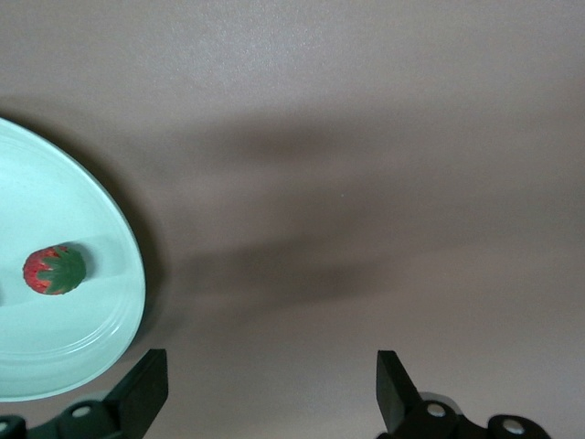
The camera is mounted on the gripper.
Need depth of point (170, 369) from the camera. I'd estimate 27.8 cm.
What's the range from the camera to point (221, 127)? Looks like 21.8 cm.
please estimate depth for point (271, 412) About 30.0 cm.
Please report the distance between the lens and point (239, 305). 26.2 cm.
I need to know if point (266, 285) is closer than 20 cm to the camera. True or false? False
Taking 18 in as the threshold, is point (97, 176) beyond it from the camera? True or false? False
